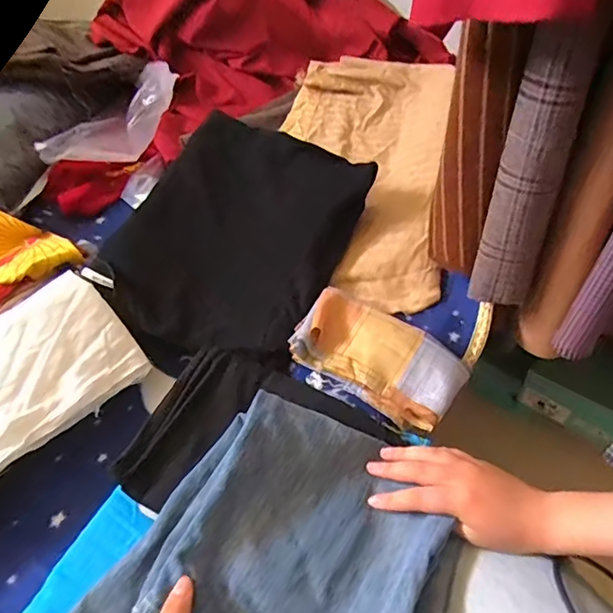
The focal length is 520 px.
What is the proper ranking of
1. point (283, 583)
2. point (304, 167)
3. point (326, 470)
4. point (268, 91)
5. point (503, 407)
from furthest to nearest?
point (503, 407), point (268, 91), point (304, 167), point (326, 470), point (283, 583)

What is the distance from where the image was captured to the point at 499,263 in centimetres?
52.5

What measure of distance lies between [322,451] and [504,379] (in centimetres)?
71.1

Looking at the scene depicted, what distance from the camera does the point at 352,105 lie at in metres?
0.858

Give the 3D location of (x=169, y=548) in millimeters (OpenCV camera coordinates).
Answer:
(-105, 184, 399)

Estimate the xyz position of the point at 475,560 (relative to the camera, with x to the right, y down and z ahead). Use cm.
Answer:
(13.8, 20.7, 42.6)

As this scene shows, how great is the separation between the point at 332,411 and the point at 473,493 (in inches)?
6.05

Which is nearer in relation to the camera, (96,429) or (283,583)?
(283,583)

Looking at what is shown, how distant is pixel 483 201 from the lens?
0.511 m

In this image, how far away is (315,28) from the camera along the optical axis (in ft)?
3.052

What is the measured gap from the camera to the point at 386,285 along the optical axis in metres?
0.639

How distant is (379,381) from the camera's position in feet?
1.769

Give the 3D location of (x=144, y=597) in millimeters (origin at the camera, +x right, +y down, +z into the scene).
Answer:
(-116, 208, 375)

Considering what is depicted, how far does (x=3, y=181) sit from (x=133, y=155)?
17.7cm

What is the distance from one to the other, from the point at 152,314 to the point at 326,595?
338mm

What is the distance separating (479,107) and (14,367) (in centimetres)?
49.4

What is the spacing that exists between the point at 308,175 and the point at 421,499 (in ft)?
1.338

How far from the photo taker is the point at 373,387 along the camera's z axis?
1.761 ft

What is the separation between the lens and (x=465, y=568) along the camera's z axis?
42.7 cm

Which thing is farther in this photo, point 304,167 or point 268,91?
point 268,91

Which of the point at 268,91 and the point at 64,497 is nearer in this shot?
the point at 64,497

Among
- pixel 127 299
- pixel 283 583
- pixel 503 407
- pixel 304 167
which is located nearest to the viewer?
pixel 283 583

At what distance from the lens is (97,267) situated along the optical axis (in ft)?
1.937
